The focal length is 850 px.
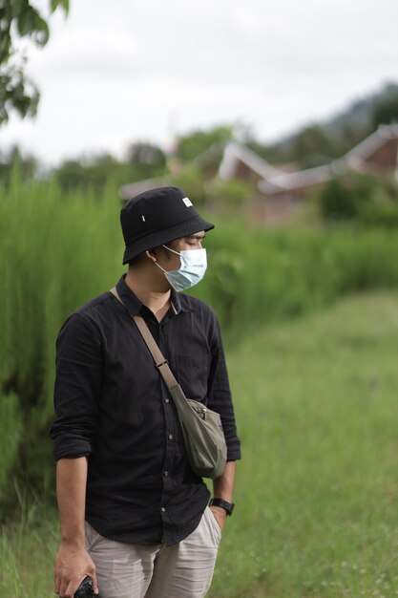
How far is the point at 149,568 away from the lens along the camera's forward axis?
7.76 feet

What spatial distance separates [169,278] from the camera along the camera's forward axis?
7.75 feet

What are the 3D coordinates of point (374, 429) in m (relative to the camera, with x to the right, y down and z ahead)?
(1.33, 0.99, 6.47)

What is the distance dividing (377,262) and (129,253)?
15.2 meters

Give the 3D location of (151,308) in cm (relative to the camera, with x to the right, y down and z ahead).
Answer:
(-13, 3, 236)

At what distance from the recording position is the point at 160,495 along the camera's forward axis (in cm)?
232

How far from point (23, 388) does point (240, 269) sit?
22.1 feet

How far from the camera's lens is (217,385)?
261cm

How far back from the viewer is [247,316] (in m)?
11.8

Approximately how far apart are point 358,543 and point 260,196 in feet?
168

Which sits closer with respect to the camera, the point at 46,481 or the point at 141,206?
the point at 141,206

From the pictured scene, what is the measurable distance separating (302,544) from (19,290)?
6.32 feet

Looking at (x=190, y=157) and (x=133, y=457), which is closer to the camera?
(x=133, y=457)

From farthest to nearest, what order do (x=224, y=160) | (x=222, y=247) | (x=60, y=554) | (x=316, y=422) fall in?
1. (x=224, y=160)
2. (x=222, y=247)
3. (x=316, y=422)
4. (x=60, y=554)

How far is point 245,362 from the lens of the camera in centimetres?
947

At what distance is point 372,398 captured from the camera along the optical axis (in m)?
7.40

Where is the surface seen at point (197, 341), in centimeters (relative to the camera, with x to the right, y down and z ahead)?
(-1, 12, 242)

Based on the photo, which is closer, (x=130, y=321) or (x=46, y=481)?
(x=130, y=321)

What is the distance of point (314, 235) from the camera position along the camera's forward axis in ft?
52.5

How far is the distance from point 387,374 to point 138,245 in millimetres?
6643

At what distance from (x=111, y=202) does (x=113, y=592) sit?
318 cm

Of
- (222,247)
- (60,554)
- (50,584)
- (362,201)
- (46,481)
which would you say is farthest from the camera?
(362,201)

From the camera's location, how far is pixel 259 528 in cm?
449
